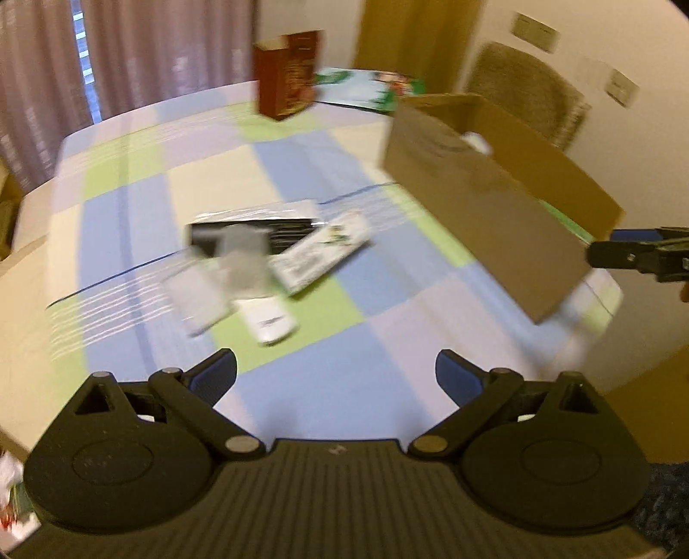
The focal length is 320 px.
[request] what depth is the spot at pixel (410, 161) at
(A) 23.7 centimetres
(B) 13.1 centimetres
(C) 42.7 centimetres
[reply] (C)
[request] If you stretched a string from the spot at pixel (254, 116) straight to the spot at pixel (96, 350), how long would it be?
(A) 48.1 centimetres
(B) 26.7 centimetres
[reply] (A)
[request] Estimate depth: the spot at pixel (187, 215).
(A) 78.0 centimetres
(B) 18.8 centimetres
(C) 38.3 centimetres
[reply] (C)
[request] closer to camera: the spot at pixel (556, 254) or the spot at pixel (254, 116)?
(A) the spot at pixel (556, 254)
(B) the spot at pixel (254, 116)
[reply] (A)
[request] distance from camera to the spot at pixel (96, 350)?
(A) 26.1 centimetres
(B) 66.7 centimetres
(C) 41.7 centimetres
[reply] (A)
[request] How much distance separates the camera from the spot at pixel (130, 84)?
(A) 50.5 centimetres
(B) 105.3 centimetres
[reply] (B)
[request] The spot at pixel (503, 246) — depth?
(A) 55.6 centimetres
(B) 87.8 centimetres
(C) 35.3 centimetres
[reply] (C)
